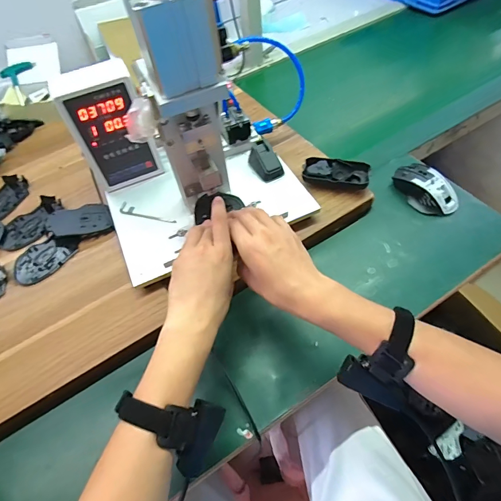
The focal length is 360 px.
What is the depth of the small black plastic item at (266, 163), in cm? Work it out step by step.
Opposite edges: (253, 143), (275, 180)
Physical span ≈ 7.2 cm
Apparent span = √((275 - 253)² + (180 - 143)²) = 43 px
Distance = focal length · physical span / apparent span = 360 · 7.2 / 43 = 60.3 cm
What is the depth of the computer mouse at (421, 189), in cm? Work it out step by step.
Opposite edges: (402, 166), (450, 214)
Physical span ≈ 11.6 cm
Apparent span = √((450 - 402)² + (214 - 166)²) = 68 px
Distance = focal length · physical span / apparent span = 360 · 11.6 / 68 = 61.4 cm
